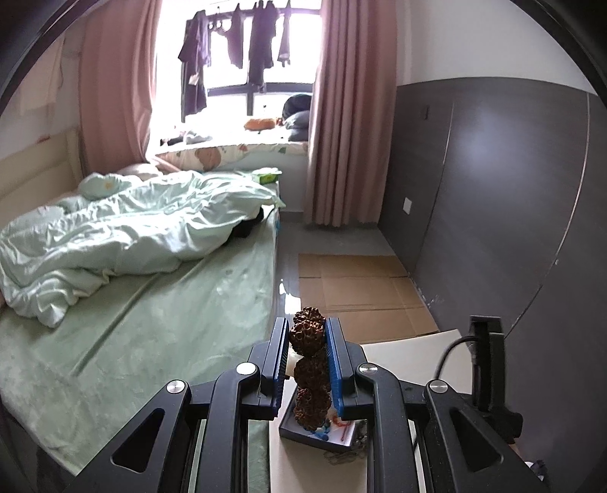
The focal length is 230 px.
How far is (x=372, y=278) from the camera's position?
1.317m

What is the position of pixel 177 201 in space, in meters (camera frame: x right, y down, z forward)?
(-0.592, -0.287, 0.943)

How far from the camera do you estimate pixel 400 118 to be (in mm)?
1280

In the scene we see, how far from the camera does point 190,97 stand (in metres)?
1.444

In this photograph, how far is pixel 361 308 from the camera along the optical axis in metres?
1.121

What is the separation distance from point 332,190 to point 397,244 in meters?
0.582

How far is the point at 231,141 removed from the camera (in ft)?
5.072

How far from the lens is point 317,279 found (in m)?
1.297

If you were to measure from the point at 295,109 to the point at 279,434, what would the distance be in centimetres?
193.5

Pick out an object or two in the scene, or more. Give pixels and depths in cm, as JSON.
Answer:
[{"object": "white table", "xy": [402, 351], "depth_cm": 42.5}, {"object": "silver trinket", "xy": [347, 453], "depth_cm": 26.2}, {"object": "dark jewelry box", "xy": [300, 437], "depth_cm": 25.6}, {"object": "green sheet", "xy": [152, 322], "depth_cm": 43.7}]

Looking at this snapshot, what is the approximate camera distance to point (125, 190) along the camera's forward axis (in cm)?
85.6

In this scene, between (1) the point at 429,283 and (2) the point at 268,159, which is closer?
(1) the point at 429,283

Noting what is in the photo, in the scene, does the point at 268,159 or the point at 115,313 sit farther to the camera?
the point at 268,159

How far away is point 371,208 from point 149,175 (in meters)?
1.621

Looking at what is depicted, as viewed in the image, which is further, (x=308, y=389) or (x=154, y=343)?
(x=154, y=343)

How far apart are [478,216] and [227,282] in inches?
37.22

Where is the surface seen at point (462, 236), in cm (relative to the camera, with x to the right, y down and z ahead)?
(68.8, -11.9, 85.0)

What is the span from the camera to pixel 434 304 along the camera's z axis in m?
1.063
